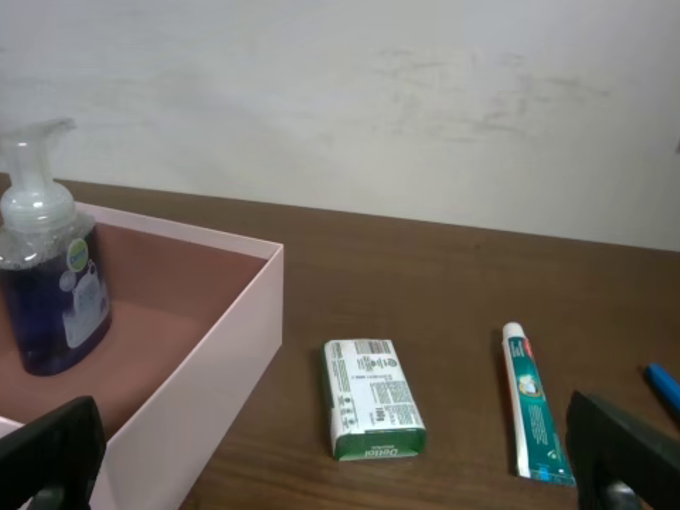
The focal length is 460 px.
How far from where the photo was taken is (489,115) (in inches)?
22.01

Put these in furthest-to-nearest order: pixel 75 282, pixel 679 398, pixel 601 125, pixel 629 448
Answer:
pixel 601 125
pixel 679 398
pixel 75 282
pixel 629 448

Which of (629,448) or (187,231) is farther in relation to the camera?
(187,231)

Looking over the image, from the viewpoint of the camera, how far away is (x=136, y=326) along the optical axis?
38.2 centimetres

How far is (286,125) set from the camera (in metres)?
0.592

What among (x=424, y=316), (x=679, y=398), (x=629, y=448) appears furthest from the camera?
(x=424, y=316)

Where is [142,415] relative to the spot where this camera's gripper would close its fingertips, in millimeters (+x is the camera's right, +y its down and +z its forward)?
(-81, 34, 97)

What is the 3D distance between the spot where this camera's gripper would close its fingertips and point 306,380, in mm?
259

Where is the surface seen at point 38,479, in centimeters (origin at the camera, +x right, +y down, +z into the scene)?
(-5.0, 3.7, 7.3)

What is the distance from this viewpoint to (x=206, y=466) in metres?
0.274

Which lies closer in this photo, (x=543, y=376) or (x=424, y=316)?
(x=543, y=376)

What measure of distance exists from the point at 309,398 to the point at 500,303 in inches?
9.14

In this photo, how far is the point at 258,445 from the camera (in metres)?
0.291

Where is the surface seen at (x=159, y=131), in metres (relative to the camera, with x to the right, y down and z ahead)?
(-0.246, -0.169, 0.614)

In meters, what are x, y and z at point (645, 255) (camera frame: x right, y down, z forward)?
(0.386, 0.001, 0.592)

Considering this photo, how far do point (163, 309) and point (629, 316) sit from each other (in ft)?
1.461

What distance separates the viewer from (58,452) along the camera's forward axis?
78mm

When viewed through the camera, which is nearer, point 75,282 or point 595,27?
point 75,282

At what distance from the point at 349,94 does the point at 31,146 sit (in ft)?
1.237

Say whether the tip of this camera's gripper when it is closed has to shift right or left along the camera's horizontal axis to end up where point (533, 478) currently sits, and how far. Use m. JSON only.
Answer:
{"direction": "right", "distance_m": 0.121}

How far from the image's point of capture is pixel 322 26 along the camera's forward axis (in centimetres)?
53.3

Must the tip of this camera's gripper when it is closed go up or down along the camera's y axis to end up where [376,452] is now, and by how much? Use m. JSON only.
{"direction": "down", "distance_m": 0.087}

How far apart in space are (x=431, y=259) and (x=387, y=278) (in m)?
0.075

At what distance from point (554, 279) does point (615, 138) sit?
0.195 metres

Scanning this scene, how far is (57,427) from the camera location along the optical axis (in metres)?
0.078

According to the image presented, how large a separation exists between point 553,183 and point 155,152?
53.2 centimetres

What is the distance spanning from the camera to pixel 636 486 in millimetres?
75
